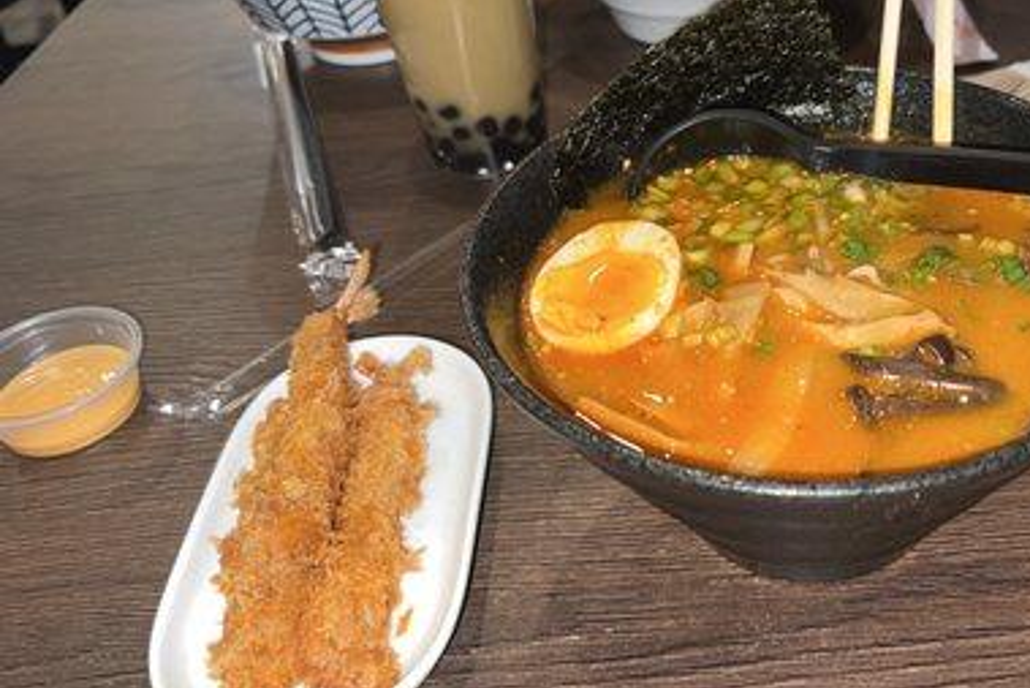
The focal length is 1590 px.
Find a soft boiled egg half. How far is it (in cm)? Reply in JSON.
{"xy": [607, 286], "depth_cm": 52.6}
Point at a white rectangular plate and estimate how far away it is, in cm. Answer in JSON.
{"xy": [422, 586], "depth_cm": 49.6}
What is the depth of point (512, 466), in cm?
54.3
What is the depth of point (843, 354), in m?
0.504
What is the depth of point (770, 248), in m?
0.554
